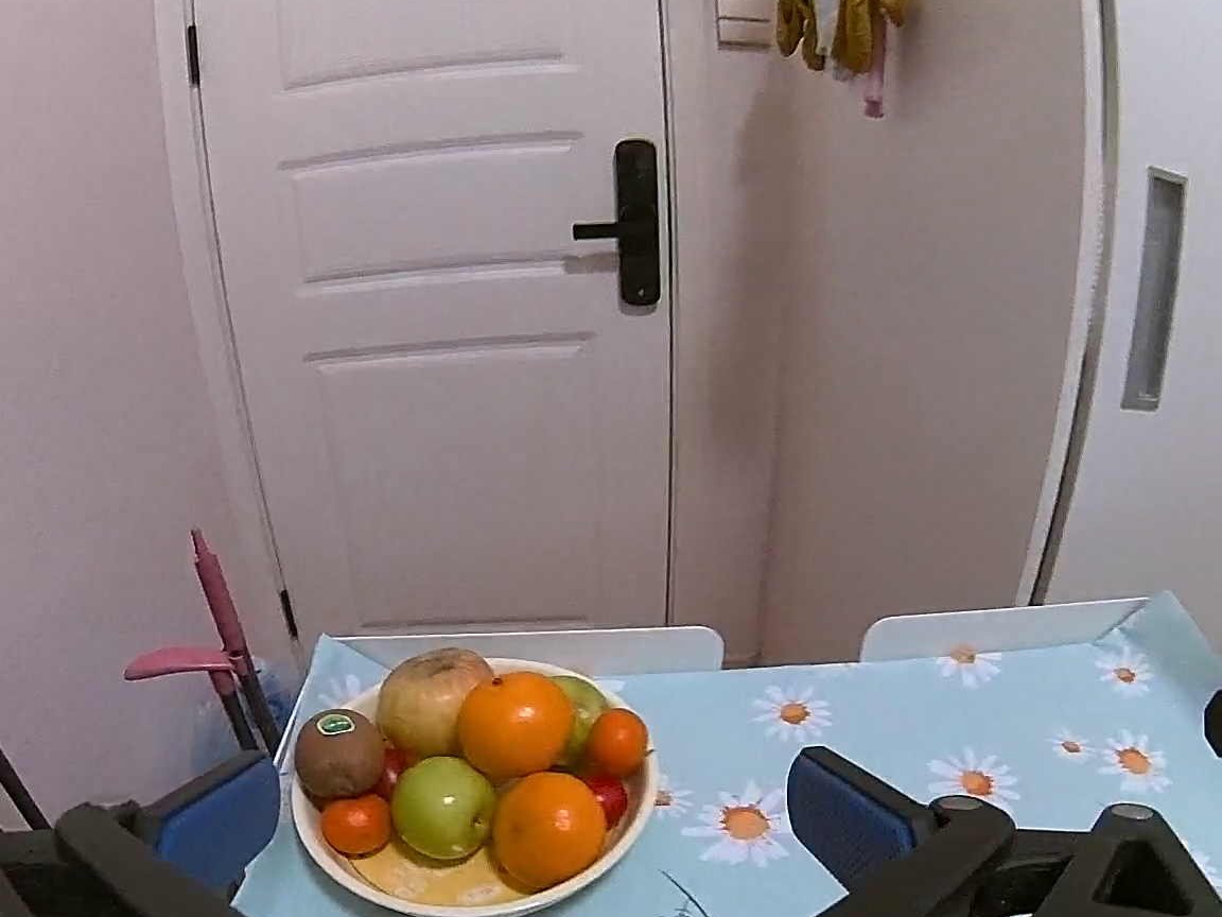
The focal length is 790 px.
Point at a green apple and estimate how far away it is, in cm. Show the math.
Location: (446, 802)
Opposite edges: (430, 857), (454, 757)
Span in pixels = sqrt((454 - 430)^2 + (857 - 757)^2) = 103 px
True span ≈ 5.4 cm
Depth = focal length * true span / span in pixels = 790 * 5.4 / 103 = 41.4 cm
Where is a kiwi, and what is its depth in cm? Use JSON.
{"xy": [339, 749], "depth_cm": 40.0}
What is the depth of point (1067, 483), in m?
0.544
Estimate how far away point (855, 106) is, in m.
0.790
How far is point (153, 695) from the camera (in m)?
1.121
